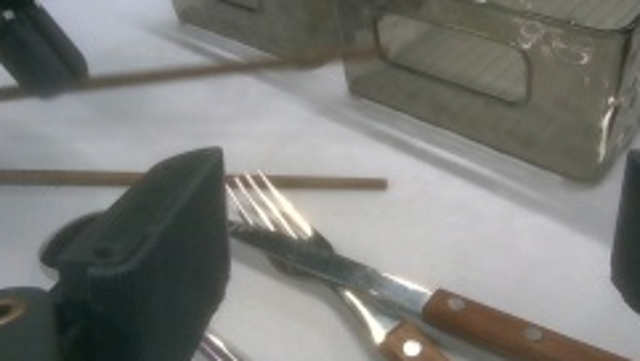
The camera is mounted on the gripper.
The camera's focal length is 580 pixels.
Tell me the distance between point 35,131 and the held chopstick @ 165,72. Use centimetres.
8.4 cm.
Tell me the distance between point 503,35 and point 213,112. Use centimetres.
17.8 cm.
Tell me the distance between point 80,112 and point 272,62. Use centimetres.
12.0 cm.
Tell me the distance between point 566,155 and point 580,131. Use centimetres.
1.4 cm.
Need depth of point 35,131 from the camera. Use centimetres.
35.6 cm.
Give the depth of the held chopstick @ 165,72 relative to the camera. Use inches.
15.0 in.
